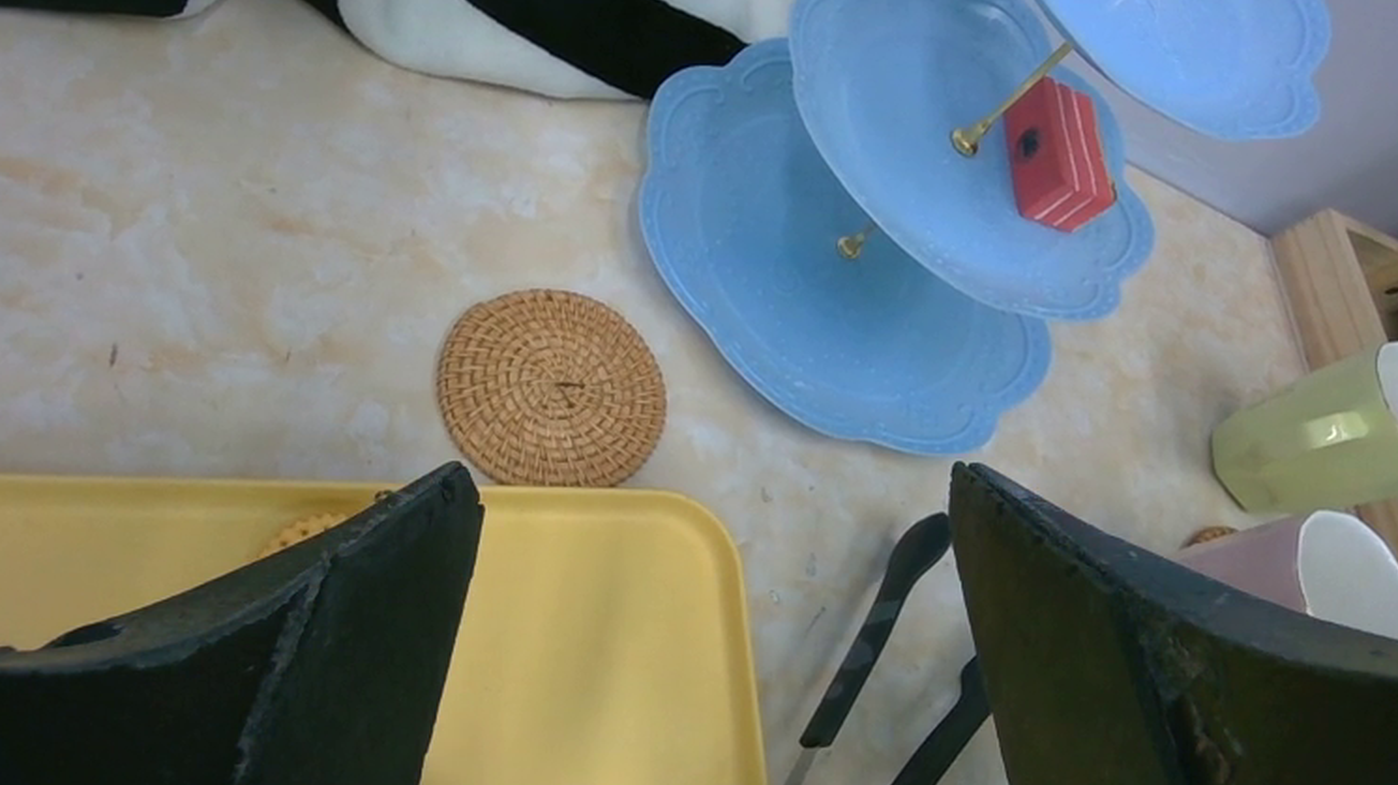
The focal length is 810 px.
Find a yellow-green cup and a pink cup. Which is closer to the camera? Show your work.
Yellow-green cup: at (1357, 435), depth: about 43.4 cm
Pink cup: at (1346, 576), depth: about 37.6 cm
Compare the depths: 37.6 < 43.4
Answer: pink cup
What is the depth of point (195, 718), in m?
0.068
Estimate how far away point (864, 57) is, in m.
0.366
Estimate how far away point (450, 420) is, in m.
0.327
